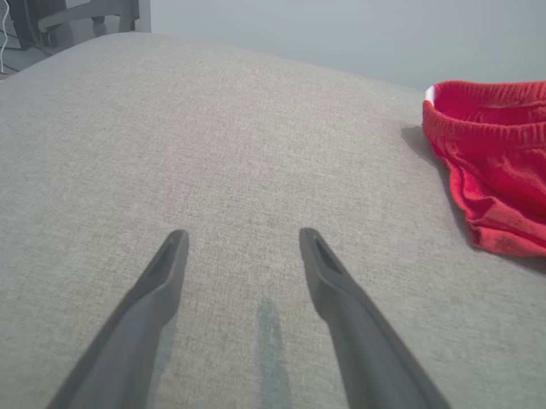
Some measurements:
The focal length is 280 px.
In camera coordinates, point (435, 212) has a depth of 20.0 centimeters.
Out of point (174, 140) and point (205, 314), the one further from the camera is point (174, 140).
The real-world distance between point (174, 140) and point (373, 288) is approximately 16.1 centimeters.
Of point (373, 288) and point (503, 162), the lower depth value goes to point (373, 288).
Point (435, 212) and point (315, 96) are 15.8 centimeters apart.
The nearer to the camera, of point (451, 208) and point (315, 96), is point (451, 208).
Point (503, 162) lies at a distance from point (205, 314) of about 21.7 centimeters.
